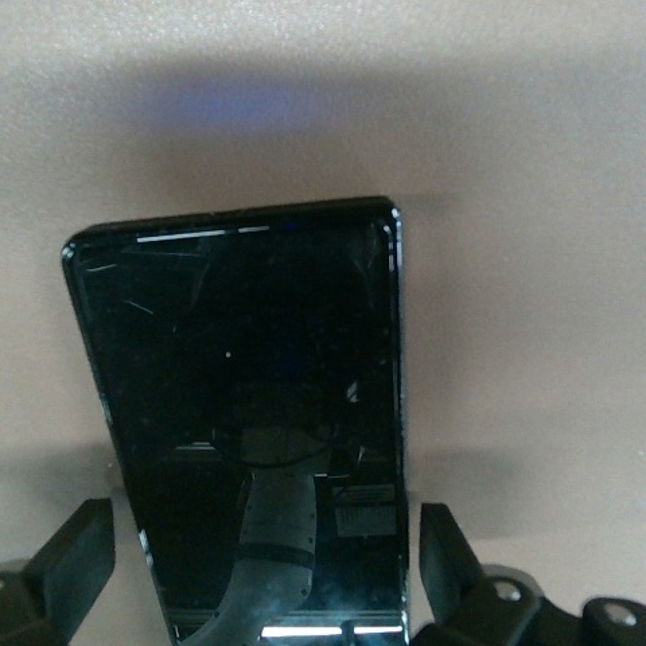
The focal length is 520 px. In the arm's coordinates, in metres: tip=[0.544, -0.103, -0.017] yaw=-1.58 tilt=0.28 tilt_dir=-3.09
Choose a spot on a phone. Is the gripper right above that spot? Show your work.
Phone: at (250, 376)
Spot straight below the gripper: (271, 514)
Gap right in the image ≈ -0.003 m
Gap up in the image ≈ 0.063 m
Image right, in the arm's axes = (cos(yaw), sin(yaw)) = (cos(-1.58), sin(-1.58)) = (-0.009, -1.000)
Image up, in the arm's axes = (-sin(yaw), cos(yaw)) = (1.000, -0.009)
Move = gap right · image right + gap up · image up = -0.003 · (-0.009, -1.000) + 0.063 · (1.000, -0.009) = (0.063, 0.002) m
New position = tip + move = (0.544, -0.103) + (0.063, 0.002) = (0.607, -0.101) m
Length of the move = √(0.063² + 0.002²) = 0.063 m
Lined up (within 0.02 m)? 0.063 ≥ 0.02, so no
